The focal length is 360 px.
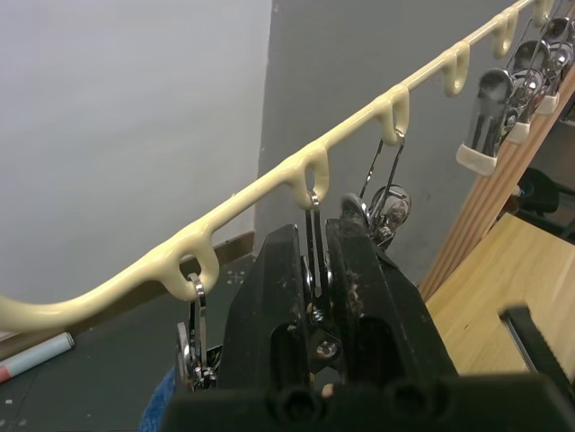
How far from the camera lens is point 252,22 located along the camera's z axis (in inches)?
33.41

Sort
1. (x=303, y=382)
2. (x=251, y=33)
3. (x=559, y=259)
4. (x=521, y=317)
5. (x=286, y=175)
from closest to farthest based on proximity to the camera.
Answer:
1. (x=303, y=382)
2. (x=286, y=175)
3. (x=521, y=317)
4. (x=559, y=259)
5. (x=251, y=33)

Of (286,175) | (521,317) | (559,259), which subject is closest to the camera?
(286,175)

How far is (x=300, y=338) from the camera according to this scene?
0.215 ft

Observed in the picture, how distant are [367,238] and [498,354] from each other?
1.050 feet

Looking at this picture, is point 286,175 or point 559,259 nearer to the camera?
point 286,175

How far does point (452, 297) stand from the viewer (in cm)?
37.5

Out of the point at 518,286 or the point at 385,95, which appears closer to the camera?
the point at 385,95

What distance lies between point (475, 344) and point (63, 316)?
35.1 centimetres

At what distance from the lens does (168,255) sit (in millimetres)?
84

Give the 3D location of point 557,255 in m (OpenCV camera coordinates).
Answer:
(0.349, 0.053, 0.461)

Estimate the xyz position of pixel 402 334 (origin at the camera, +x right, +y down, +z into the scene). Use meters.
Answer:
(0.020, 0.021, 0.062)

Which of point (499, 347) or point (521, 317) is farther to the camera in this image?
point (499, 347)

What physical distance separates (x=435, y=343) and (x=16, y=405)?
3.422ft

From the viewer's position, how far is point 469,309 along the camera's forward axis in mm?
365

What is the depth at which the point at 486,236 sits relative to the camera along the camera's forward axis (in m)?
0.477

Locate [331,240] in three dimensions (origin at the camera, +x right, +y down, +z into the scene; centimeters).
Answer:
(1.0, 0.6, 8.8)

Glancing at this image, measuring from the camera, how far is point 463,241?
0.494 m

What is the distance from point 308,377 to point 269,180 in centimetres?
5.0

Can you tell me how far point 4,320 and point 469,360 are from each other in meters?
0.344

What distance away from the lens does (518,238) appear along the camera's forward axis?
0.480 metres

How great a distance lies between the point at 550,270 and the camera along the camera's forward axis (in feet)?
1.424

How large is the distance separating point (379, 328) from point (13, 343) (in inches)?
41.77
